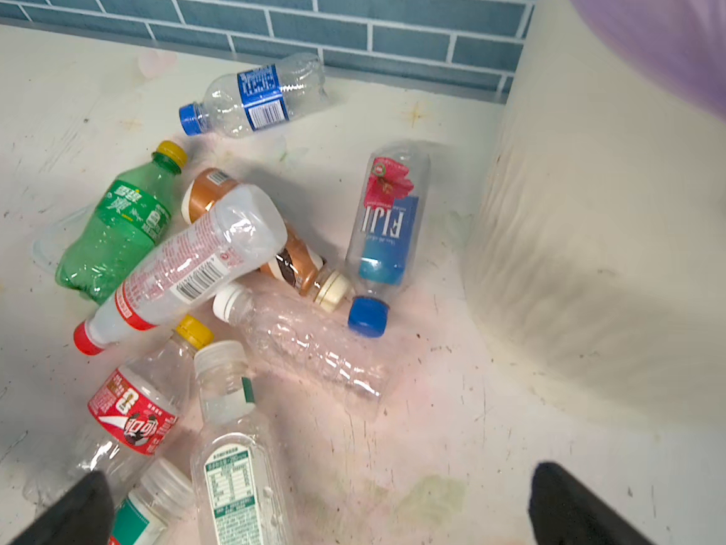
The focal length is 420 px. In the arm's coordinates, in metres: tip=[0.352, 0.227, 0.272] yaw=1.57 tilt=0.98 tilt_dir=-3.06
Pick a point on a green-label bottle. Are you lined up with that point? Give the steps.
Green-label bottle: at (242, 491)
Going straight down, the gripper lands at: (355, 496)
Error right in the image: about -0.071 m
Error up in the image: about 0.003 m
Image right, in the arm's axes = (cos(yaw), sin(yaw)) = (cos(1.57), sin(1.57)) = (0.001, 1.000)
Image up, in the arm's axes = (-sin(yaw), cos(yaw)) = (-1.000, 0.001)
Move = error right * image right + error up * image up = -0.071 * (0.001, 1.000) + 0.003 * (-1.000, 0.001) = (-0.003, -0.071) m
Goal = tip + move = (0.352, 0.227) + (-0.003, -0.071) = (0.349, 0.156) m
Distance to move = sqrt((-0.003)^2 + (-0.071)^2) = 0.071 m
Lined up (within 0.02 m)? 0.071 >= 0.02, so no
